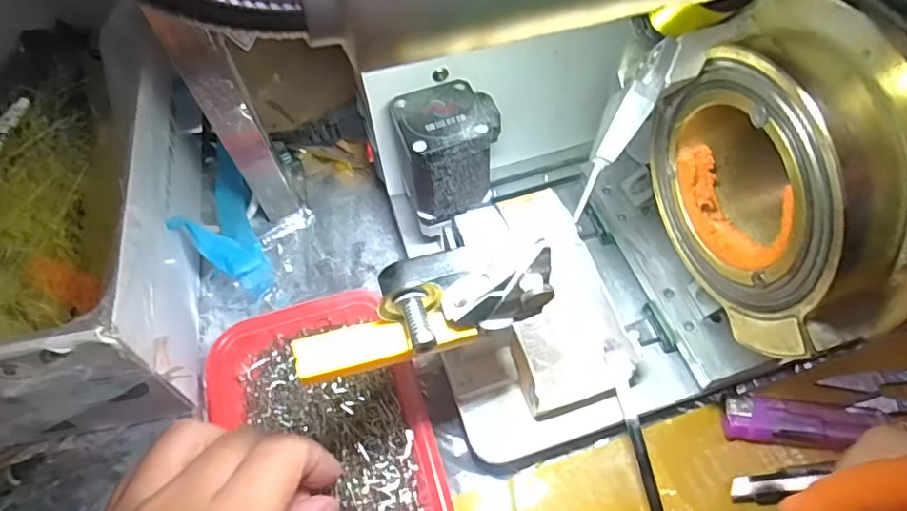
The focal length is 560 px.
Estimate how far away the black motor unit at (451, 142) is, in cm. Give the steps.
Endpoints: (433, 85), (465, 212)
Real size ~ 6.9 cm
Apparent size = sqrt((465 - 433)**2 + (212 - 85)**2) = 131 px
Depth = focal length * real size / apparent size = 560 * 6.9 / 131 = 29.5 cm
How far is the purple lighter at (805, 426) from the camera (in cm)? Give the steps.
Endpoints: (724, 404), (886, 422)
Real size ~ 8.4 cm
Apparent size = sqrt((886 - 724)**2 + (422 - 404)**2) = 163 px
Depth = focal length * real size / apparent size = 560 * 8.4 / 163 = 28.9 cm
